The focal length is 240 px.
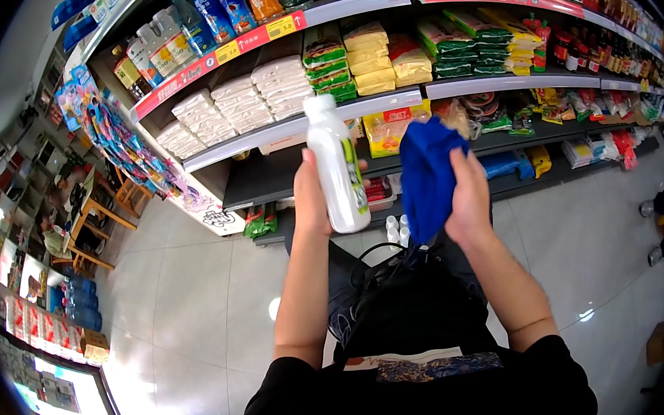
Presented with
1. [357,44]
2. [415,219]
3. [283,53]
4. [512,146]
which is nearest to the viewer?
[415,219]

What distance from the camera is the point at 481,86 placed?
0.567 meters

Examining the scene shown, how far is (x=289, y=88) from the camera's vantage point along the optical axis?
59.8 centimetres

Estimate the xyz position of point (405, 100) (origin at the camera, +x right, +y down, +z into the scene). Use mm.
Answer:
(203, -296, 609)

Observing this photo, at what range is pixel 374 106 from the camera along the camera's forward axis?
2.037ft

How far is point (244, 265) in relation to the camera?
4.239 ft

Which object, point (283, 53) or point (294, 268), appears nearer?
point (294, 268)

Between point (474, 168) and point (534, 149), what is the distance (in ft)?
3.540

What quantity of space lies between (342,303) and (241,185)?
1.361m

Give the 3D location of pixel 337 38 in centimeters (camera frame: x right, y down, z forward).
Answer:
(1.0, -44.1, 52.4)

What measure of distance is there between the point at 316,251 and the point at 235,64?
64.9 cm

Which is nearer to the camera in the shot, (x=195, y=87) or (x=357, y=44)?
(x=357, y=44)

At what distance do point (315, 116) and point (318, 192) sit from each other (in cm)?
9.8

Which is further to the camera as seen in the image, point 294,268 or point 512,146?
point 512,146

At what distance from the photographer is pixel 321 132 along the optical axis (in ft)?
0.950

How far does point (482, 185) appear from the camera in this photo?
0.251m

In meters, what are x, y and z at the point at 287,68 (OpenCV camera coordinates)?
(-0.117, -0.356, 0.545)

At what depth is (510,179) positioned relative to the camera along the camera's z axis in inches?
34.52

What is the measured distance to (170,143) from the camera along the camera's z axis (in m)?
0.699

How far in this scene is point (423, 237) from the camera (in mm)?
311

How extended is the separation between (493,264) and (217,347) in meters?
1.378

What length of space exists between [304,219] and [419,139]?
0.184 m

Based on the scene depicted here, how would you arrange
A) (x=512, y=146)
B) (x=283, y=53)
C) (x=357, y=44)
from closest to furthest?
(x=357, y=44) < (x=283, y=53) < (x=512, y=146)
